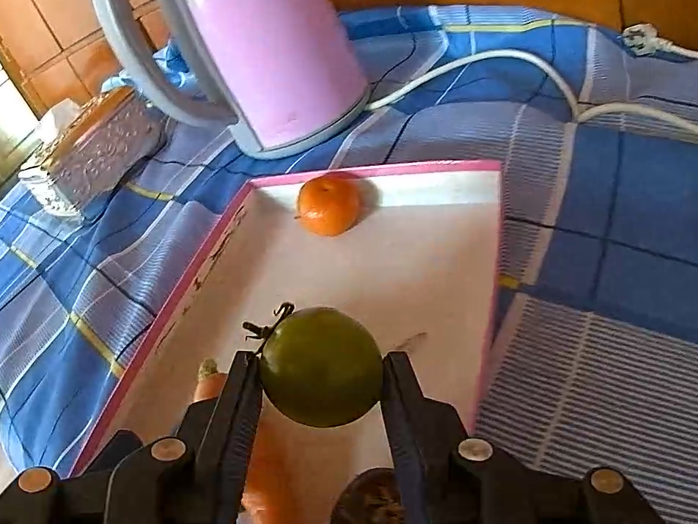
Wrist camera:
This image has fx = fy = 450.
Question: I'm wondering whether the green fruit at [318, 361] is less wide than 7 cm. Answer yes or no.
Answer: yes

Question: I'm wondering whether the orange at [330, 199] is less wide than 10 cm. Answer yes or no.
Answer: yes

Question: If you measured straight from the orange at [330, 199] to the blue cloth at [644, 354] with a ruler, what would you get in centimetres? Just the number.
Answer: 20.2

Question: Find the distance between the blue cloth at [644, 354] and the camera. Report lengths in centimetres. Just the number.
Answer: 16.8

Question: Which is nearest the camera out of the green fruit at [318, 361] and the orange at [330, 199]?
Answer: green fruit

